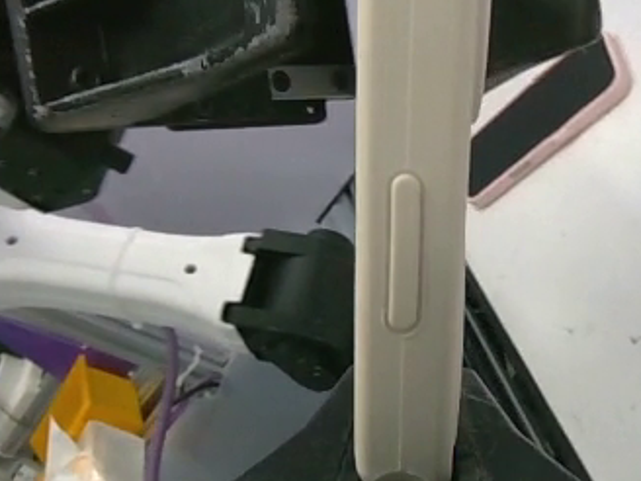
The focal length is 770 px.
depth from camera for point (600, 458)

387 millimetres

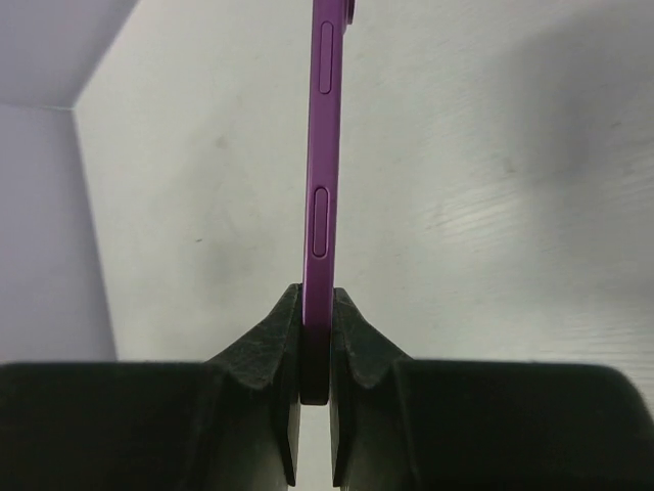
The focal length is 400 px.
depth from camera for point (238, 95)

417 millimetres

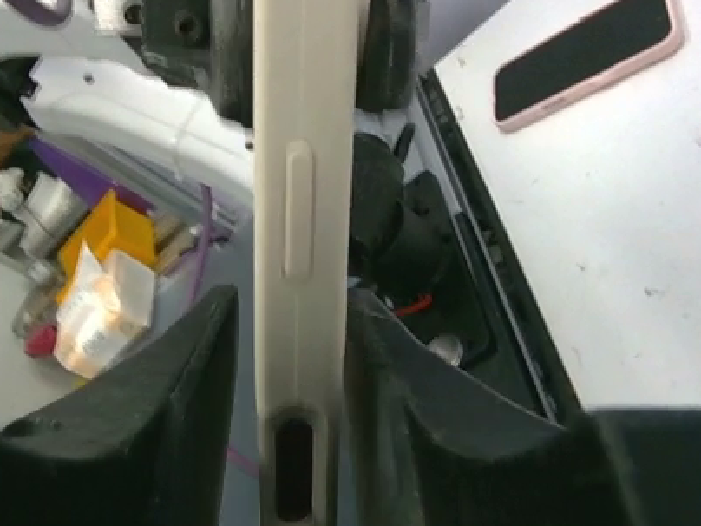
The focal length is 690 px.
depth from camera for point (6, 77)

423 millimetres

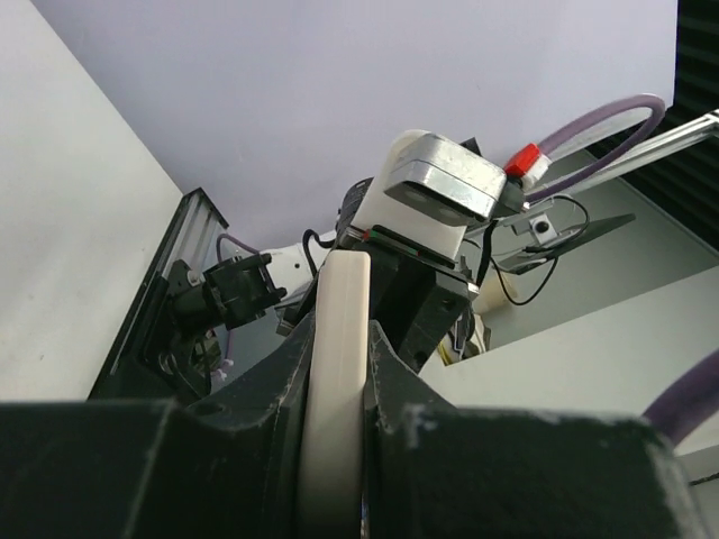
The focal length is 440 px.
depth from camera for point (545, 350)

2741 millimetres

